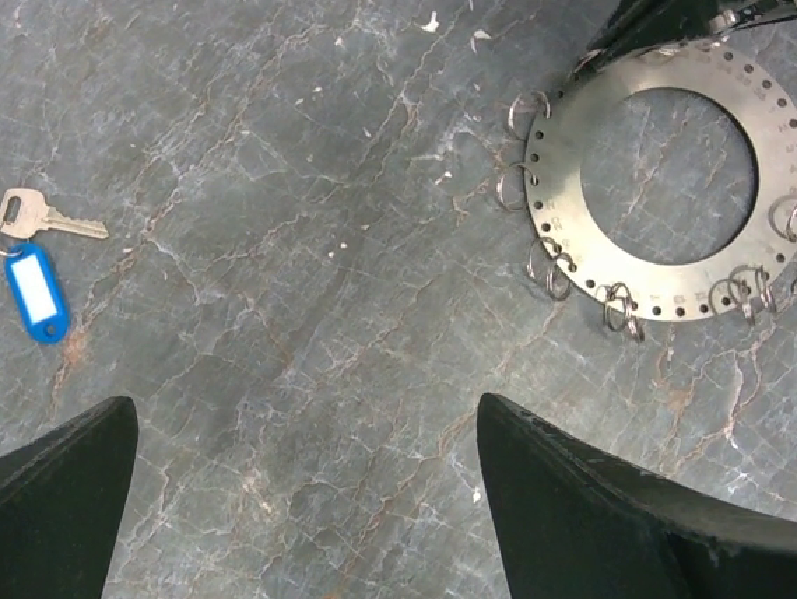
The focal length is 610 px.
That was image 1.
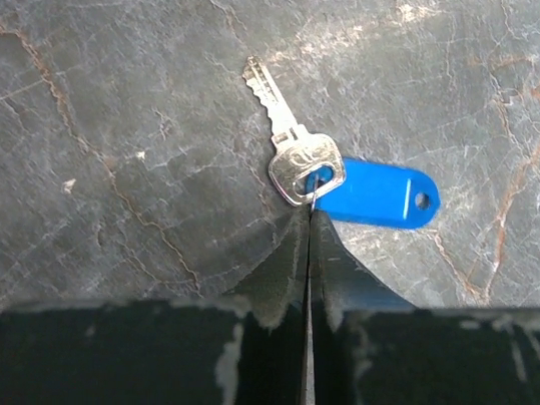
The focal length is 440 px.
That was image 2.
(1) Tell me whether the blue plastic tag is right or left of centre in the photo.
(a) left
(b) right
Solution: b
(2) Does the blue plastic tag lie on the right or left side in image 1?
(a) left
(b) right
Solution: a
